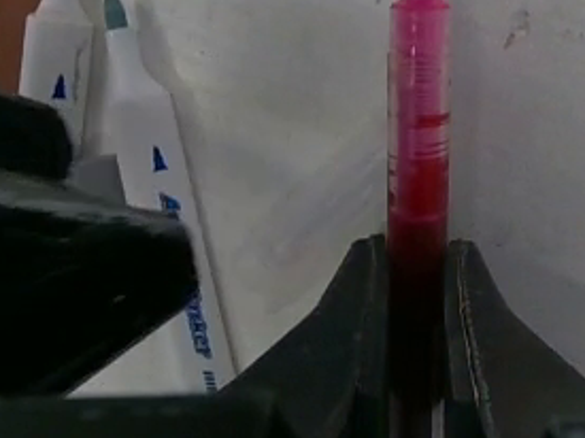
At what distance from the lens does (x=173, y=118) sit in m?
0.169

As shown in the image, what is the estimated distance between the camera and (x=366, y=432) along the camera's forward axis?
0.078 metres

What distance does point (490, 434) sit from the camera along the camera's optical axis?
0.066 metres

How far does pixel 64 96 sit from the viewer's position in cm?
17.4

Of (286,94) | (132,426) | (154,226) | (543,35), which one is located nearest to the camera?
(132,426)

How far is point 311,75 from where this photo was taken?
156 mm

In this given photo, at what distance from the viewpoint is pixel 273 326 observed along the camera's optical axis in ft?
0.561

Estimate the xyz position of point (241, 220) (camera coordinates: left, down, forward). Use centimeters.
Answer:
(1.0, 0.0, 16.9)

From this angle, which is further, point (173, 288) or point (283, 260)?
point (283, 260)

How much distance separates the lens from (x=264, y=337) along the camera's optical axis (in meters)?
0.172

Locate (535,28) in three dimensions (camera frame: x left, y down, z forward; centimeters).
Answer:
(-4.1, -3.2, 13.7)

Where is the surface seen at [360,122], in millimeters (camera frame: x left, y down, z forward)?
(-13, -18, 154)

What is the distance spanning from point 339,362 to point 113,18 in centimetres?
10.1

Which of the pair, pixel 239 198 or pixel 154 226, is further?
pixel 239 198

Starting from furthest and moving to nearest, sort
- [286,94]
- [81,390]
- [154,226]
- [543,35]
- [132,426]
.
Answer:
1. [81,390]
2. [286,94]
3. [543,35]
4. [154,226]
5. [132,426]

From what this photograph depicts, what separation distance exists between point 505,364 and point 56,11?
12.1cm

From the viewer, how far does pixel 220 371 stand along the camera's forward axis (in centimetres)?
17.6

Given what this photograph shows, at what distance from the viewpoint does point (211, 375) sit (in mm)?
177

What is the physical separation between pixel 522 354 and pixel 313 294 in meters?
0.078

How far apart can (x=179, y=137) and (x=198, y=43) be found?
1.9cm

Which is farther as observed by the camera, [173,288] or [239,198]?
[239,198]

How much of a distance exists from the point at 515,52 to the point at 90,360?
0.274 feet
